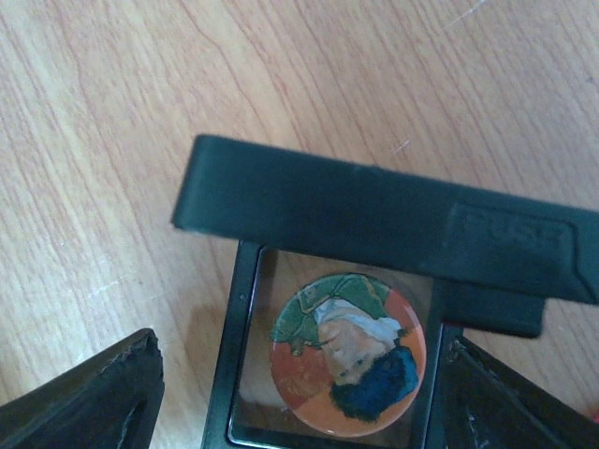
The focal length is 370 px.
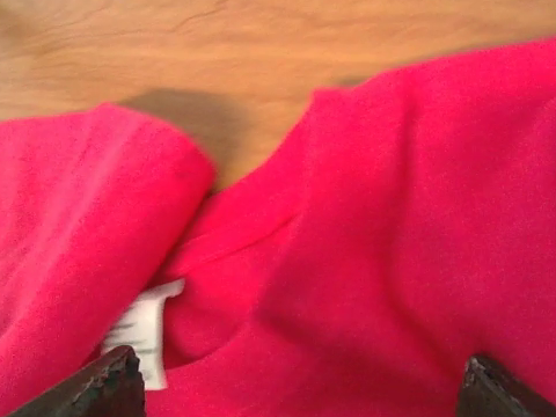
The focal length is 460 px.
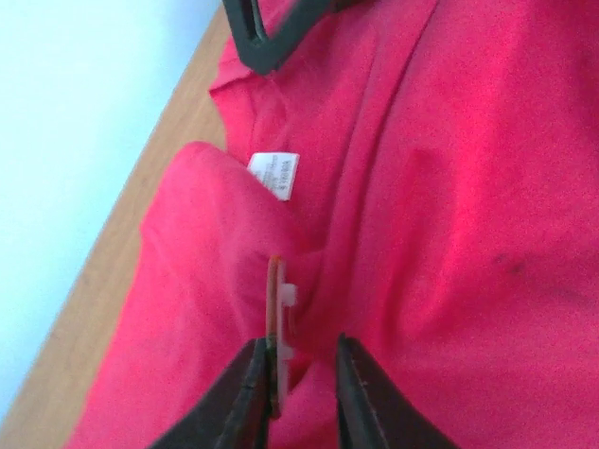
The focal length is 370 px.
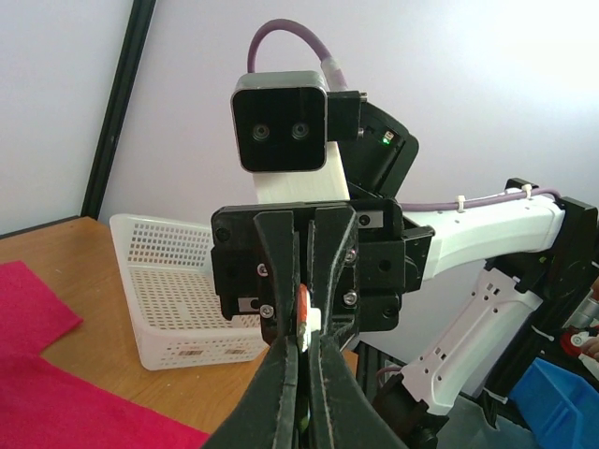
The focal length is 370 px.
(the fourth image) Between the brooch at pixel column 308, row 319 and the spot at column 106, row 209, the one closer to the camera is the brooch at pixel column 308, row 319.
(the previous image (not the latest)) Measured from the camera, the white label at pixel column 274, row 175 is 19 cm away.
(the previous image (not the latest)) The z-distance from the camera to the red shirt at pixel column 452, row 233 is 13 cm.
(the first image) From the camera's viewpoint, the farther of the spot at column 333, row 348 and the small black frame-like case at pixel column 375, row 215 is the spot at column 333, row 348.
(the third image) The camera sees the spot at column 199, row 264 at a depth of 20 cm.
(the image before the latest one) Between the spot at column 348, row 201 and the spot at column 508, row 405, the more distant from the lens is the spot at column 348, row 201.
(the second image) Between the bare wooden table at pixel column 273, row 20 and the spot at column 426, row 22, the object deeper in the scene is the bare wooden table at pixel column 273, row 20.
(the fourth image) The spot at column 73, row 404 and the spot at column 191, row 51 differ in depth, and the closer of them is the spot at column 73, row 404.
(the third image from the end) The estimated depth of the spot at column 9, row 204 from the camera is 24 cm.
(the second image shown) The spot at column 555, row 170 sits 10 cm from the camera.
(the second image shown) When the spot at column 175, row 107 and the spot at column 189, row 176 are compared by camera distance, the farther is the spot at column 175, row 107.
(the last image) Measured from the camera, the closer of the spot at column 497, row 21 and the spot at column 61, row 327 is the spot at column 61, row 327.
